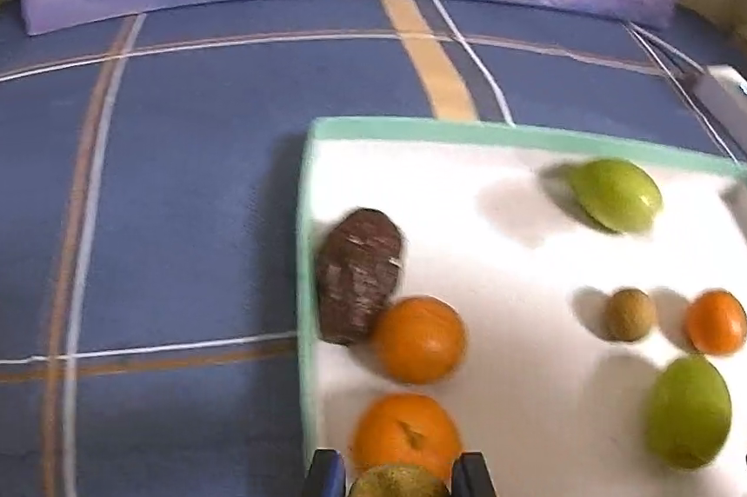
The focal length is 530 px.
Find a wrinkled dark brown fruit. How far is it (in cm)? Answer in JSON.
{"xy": [361, 256], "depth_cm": 20.9}
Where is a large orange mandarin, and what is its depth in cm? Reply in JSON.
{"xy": [404, 425], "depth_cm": 17.5}
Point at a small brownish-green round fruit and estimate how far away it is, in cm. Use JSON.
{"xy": [631, 314], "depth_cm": 22.6}
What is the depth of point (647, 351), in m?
0.241
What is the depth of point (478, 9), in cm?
38.1
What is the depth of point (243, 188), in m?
0.255
